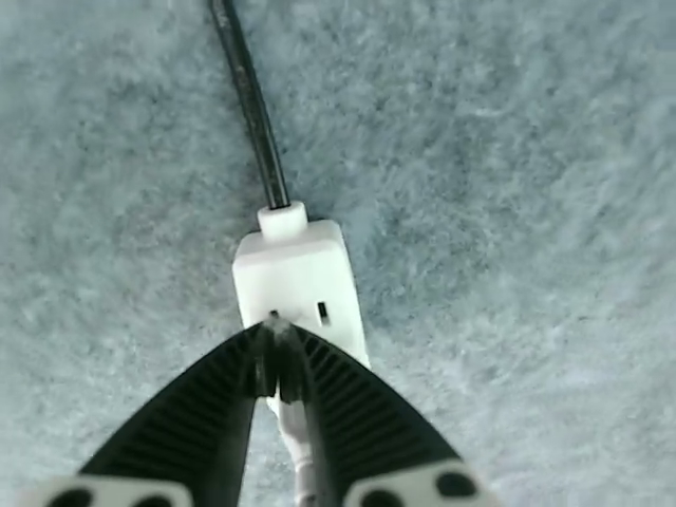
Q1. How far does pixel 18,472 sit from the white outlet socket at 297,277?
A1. 12 centimetres

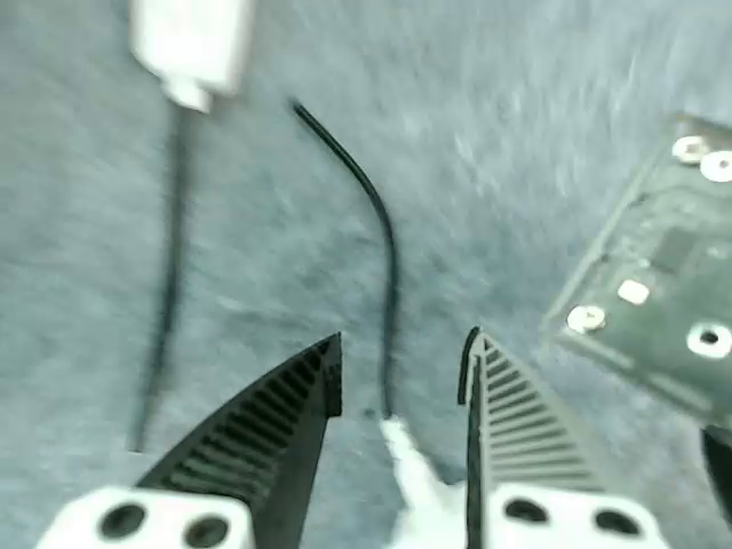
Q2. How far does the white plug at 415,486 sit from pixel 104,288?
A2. 14 centimetres

